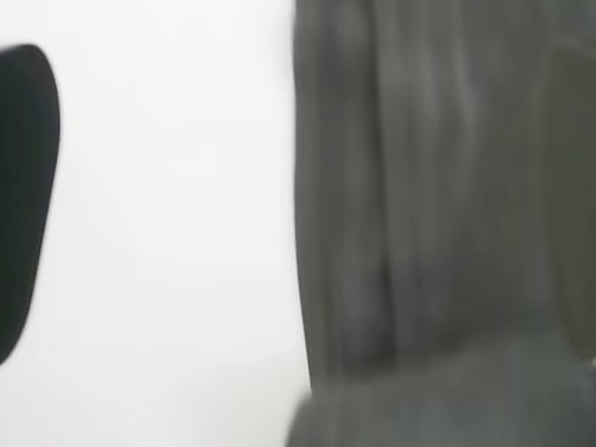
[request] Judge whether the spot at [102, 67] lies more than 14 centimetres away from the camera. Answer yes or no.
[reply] Yes.
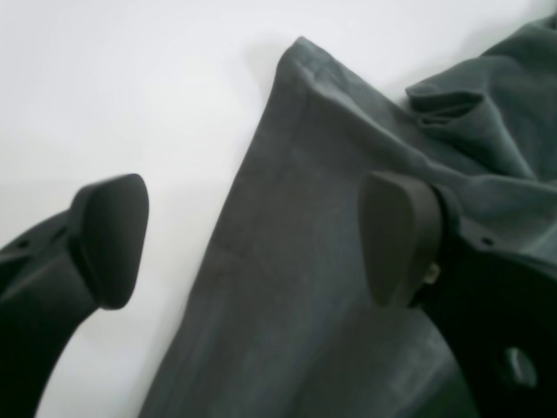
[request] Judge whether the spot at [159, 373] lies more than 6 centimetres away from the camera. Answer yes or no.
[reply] Yes.
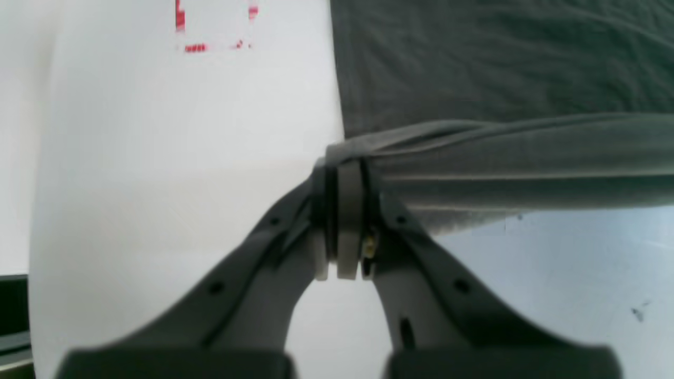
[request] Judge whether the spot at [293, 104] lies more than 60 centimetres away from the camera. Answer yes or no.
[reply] No.
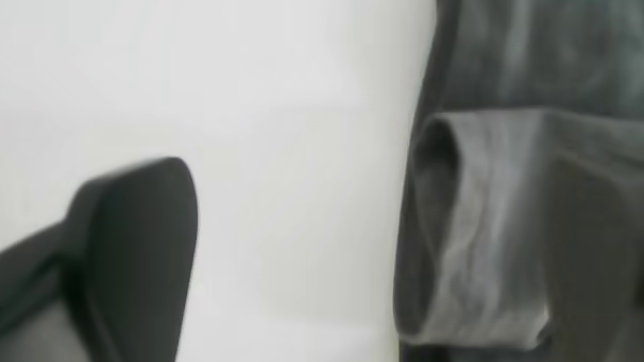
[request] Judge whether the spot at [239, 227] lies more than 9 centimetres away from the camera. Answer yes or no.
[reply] Yes.
